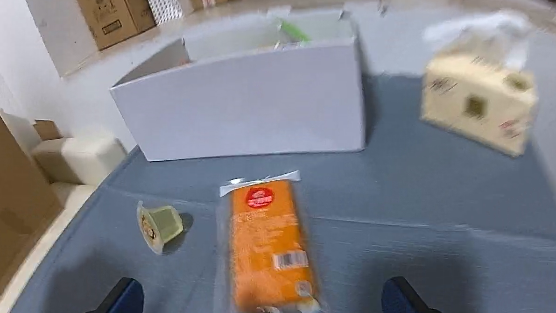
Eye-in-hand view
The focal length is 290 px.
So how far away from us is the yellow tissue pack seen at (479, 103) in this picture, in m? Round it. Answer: 0.23
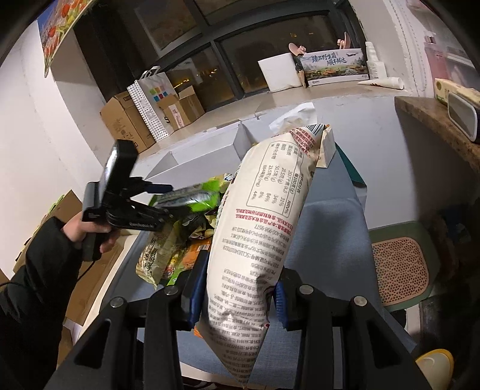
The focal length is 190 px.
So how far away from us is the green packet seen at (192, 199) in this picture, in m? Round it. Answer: 0.30
